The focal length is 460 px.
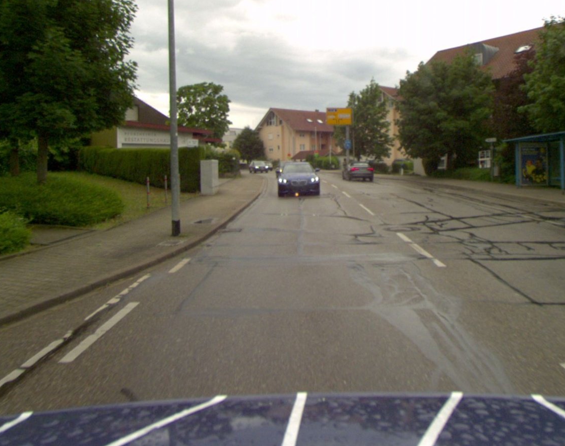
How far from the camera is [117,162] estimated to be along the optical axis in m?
29.3

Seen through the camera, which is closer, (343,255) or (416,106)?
(343,255)

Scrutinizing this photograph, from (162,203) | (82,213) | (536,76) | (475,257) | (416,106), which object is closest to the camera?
(475,257)

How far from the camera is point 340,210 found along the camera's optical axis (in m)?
16.6

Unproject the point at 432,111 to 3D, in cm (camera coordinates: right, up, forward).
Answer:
(999, 742, 2942)

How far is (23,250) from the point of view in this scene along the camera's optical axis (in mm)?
8041

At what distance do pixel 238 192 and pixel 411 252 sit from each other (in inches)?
588

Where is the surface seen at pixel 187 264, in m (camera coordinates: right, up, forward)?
(-1.56, -0.65, 7.84)

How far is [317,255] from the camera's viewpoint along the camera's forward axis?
9.03 meters

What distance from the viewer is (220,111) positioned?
54.8 m

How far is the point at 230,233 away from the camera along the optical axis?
10.8 metres

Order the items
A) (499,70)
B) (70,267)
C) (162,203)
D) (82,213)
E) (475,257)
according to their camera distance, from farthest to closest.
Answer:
(499,70) → (162,203) → (82,213) → (475,257) → (70,267)

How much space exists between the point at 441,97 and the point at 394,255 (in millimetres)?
25585

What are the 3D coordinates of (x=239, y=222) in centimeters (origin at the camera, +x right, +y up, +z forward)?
(-114, 6, 1275)

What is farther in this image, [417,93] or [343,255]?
[417,93]

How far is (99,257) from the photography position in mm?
8276

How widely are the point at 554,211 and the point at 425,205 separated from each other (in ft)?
14.5

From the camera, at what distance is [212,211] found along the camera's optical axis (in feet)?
48.7

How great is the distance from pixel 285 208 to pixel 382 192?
1126 centimetres

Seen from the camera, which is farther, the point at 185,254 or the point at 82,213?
the point at 82,213

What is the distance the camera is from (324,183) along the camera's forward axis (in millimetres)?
34447

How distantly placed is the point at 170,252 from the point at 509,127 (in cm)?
1975

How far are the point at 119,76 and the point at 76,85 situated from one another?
1047 millimetres
